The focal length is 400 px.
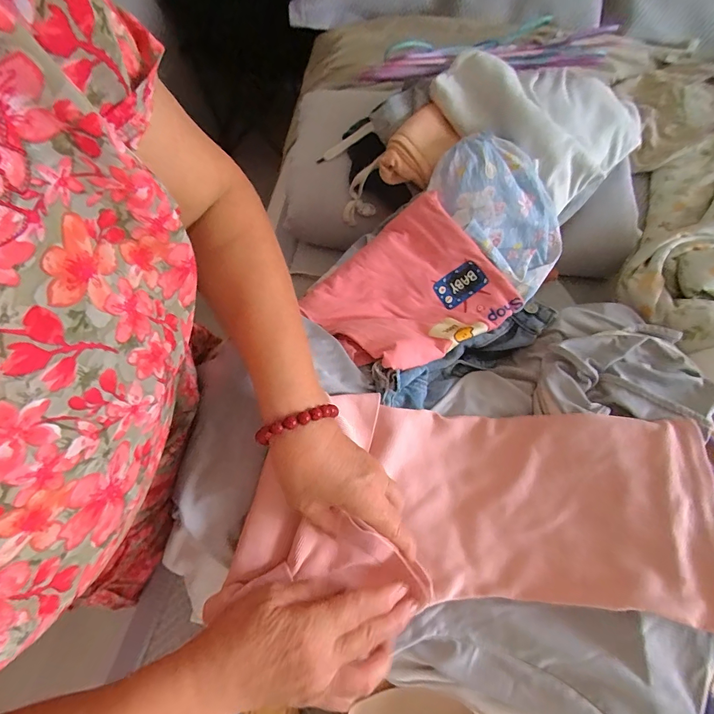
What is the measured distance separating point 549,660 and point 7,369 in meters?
0.416

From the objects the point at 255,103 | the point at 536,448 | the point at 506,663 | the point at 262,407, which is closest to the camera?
the point at 262,407

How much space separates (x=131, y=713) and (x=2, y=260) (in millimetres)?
258

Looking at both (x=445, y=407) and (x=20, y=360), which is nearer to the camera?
(x=20, y=360)

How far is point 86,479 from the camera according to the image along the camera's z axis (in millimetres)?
199

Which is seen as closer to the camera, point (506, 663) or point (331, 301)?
point (506, 663)

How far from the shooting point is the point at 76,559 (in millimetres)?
201

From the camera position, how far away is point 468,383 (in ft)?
1.454

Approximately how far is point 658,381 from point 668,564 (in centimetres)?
17.9

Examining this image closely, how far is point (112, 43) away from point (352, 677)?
0.389 m

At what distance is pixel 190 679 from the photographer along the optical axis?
245 mm

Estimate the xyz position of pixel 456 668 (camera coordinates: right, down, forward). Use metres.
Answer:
(0.081, 0.254, 0.323)

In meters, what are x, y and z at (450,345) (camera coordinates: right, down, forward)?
(0.106, -0.012, 0.448)

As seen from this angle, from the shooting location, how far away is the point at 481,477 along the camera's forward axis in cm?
39.2

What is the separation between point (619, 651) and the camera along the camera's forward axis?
310mm

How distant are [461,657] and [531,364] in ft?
0.992

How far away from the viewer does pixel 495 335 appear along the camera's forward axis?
0.484 metres

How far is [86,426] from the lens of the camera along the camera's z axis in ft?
0.629

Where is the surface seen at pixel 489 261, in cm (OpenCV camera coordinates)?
(15.9, -11.5, 47.5)

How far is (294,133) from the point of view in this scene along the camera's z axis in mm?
725

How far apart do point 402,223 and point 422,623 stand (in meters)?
0.411

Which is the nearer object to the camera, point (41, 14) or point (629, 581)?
point (41, 14)

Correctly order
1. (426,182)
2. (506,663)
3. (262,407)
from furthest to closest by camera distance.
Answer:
(426,182)
(506,663)
(262,407)
